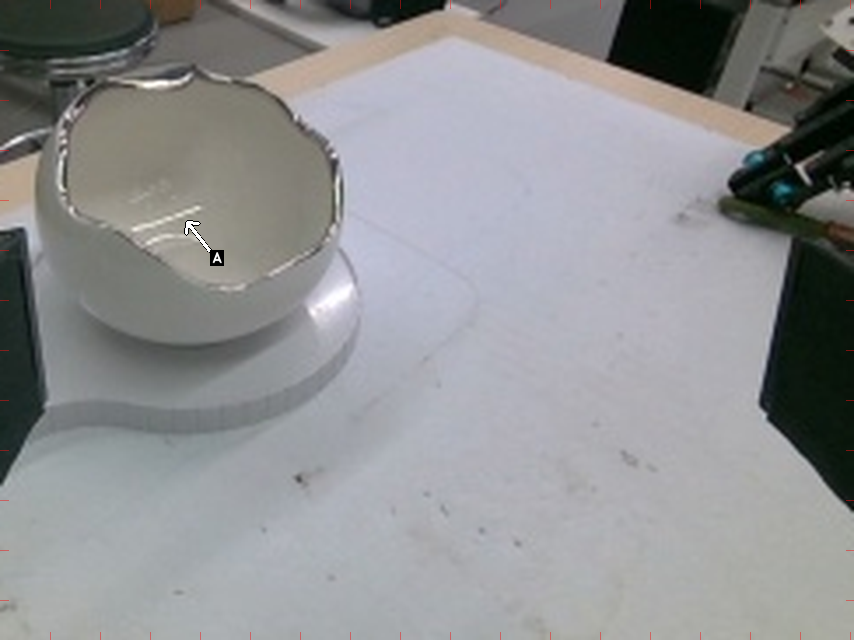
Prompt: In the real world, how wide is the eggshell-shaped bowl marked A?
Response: 12.7 cm

